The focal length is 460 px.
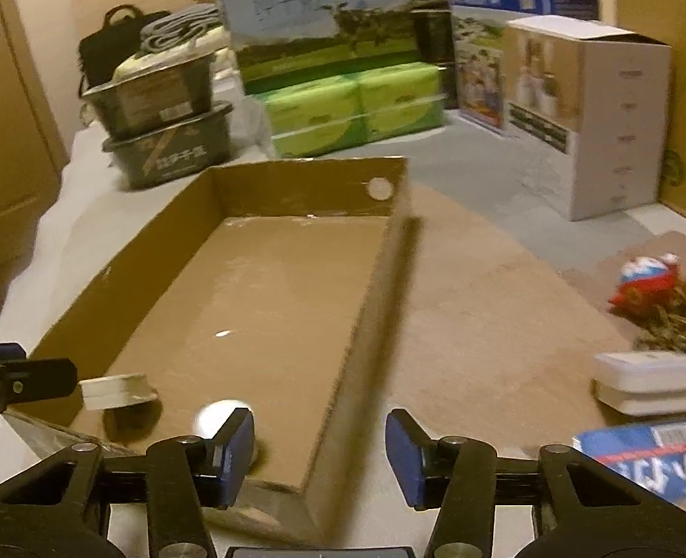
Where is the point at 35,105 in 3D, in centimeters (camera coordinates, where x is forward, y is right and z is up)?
(142.8, -116.2, 68.6)

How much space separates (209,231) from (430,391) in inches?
12.02

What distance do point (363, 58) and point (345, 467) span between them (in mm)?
595

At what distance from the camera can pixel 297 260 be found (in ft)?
1.409

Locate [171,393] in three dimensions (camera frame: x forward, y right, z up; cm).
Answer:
(31.2, -12.2, -8.1)

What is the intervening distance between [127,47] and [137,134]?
3.277 ft

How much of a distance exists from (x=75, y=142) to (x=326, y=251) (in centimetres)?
99.6

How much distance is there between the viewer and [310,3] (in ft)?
1.901

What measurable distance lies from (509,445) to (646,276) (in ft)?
0.536

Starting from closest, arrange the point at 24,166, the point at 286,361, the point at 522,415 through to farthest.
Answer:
the point at 522,415
the point at 286,361
the point at 24,166

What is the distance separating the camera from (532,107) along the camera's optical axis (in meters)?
0.433

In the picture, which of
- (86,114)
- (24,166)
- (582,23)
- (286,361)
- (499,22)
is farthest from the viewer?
(24,166)

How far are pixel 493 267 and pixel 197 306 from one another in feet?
0.838

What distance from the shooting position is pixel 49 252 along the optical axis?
0.555 meters

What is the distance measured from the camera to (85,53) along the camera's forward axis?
1313 millimetres

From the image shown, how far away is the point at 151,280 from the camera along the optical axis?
1.293ft

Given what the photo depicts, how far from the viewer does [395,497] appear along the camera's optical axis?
233mm

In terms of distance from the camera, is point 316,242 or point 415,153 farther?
point 415,153

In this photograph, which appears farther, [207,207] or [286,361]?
[207,207]

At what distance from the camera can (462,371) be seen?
0.982 feet

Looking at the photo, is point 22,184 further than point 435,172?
Yes

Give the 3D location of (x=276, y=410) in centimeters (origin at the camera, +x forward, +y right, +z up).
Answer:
(29.0, -4.2, -8.4)

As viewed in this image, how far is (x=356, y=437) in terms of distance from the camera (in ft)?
0.854
